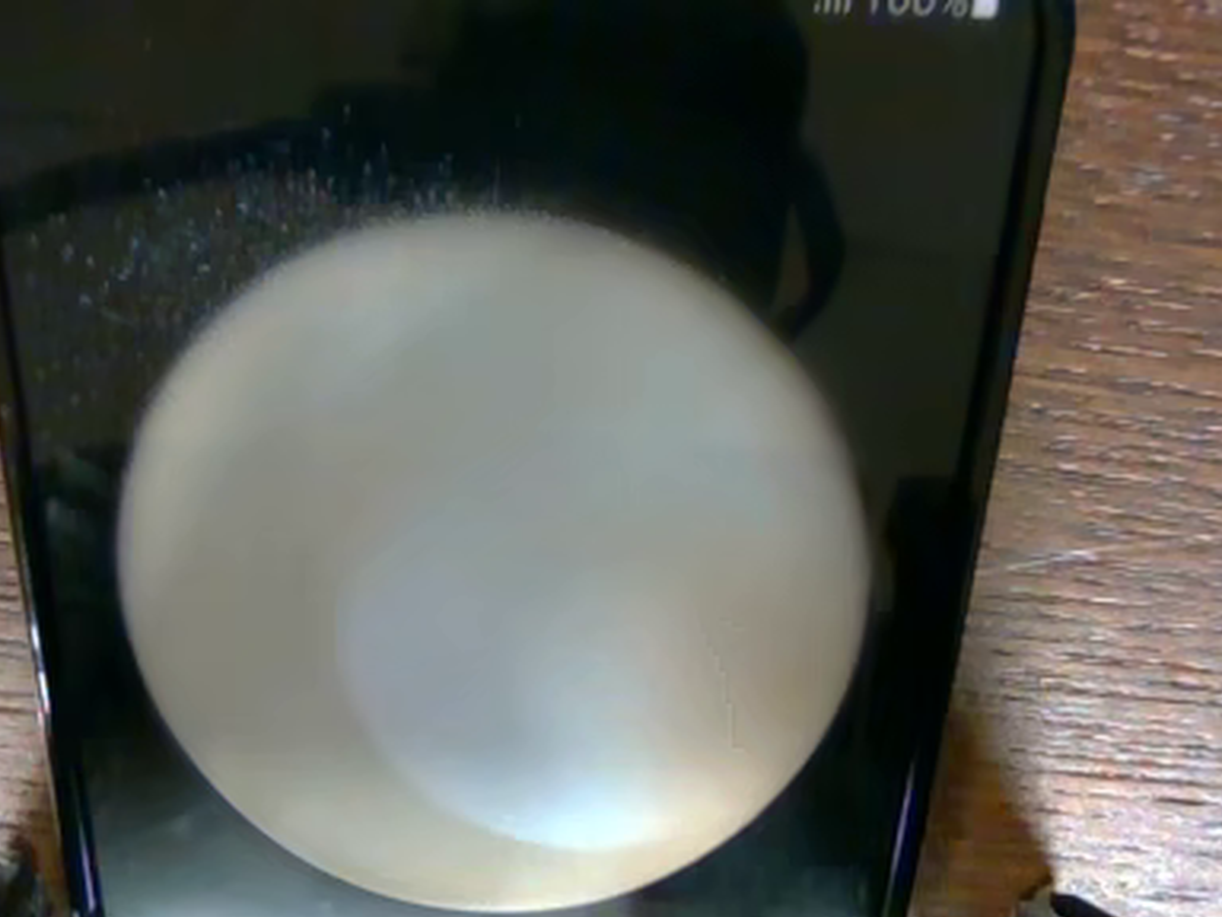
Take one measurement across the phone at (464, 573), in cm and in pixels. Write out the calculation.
True size ≈ 7.7 cm
Edges: (23, 573), (969, 573)
Size in pixels = 969 − 23 = 946 px
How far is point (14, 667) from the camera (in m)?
0.090
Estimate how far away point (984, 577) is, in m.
0.085
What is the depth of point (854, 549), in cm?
8.1
